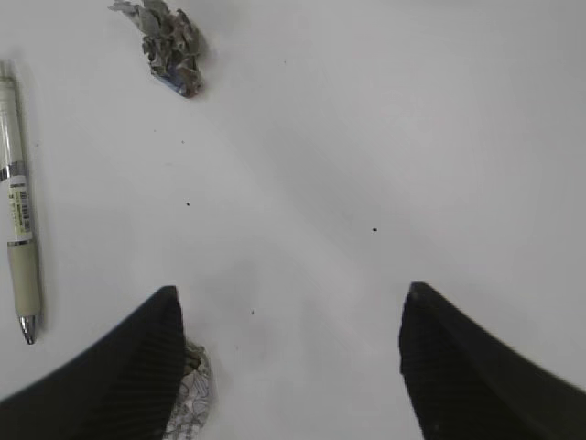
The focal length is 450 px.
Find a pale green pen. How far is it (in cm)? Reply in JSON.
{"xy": [17, 205], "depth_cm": 23.1}
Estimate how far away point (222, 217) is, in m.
0.24
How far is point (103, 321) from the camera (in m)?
0.25
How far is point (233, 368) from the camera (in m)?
0.25
